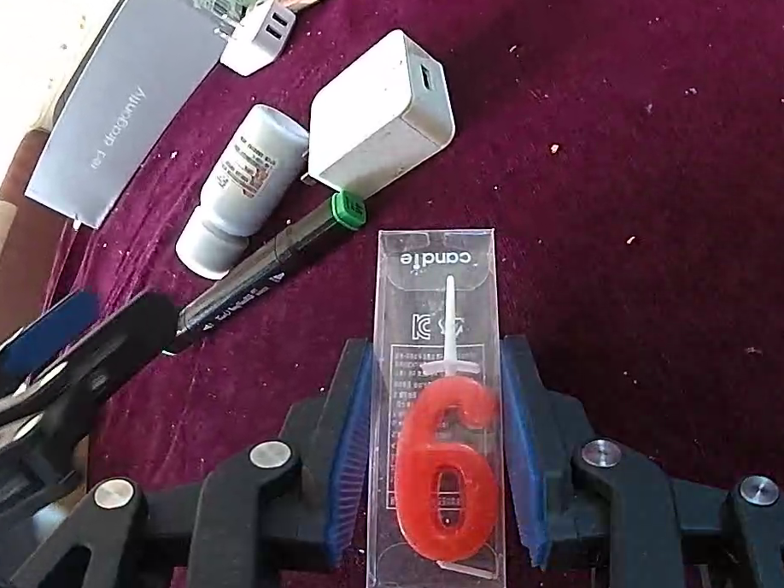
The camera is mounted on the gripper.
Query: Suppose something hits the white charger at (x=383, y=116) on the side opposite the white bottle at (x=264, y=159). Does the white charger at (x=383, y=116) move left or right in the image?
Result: left
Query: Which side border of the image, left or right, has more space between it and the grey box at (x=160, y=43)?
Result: right
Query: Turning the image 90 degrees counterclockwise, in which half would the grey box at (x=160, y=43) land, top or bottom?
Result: bottom
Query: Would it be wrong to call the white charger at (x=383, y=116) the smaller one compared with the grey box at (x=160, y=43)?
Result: no
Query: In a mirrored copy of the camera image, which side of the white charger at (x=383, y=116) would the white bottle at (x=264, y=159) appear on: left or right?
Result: right
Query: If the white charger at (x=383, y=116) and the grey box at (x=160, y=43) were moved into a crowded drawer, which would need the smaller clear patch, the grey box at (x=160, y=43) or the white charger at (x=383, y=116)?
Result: the white charger
